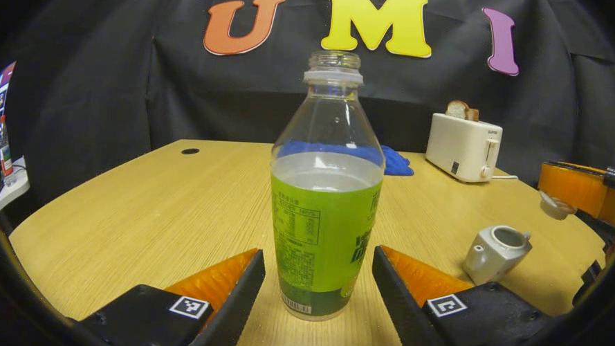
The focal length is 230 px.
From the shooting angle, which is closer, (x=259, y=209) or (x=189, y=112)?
(x=259, y=209)

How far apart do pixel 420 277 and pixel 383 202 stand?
23.3 centimetres

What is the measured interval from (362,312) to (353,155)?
14.7 cm

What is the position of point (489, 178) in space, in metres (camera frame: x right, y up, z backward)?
(0.423, -0.021, -0.387)

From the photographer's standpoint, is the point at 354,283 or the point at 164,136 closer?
the point at 354,283

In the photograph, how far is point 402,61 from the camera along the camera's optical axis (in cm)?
50.2

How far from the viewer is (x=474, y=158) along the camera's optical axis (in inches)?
15.00

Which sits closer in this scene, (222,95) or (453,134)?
(453,134)

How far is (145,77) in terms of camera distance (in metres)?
0.582

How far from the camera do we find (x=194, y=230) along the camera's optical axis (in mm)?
237

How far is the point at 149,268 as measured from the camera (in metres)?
0.160

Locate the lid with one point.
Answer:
[555, 205]

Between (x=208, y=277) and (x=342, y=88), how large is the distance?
0.132 meters

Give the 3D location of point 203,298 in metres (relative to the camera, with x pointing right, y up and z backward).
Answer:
(-0.051, -0.069, -0.082)

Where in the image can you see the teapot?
(494, 252)

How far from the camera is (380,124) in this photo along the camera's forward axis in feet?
1.931

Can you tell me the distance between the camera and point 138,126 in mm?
621

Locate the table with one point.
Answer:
(151,214)

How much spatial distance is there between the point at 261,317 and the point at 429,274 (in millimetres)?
129

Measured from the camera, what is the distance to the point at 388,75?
0.526m

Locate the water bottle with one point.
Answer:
(325, 201)
